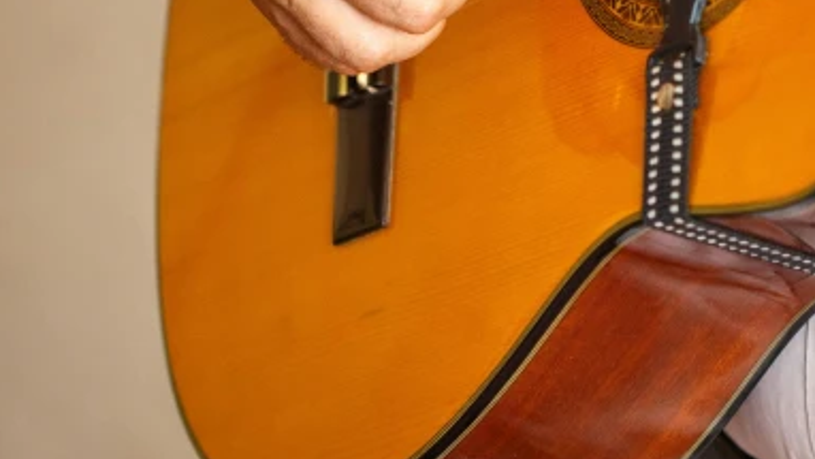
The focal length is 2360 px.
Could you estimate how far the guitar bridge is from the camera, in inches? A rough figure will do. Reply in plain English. Maybe 44in.
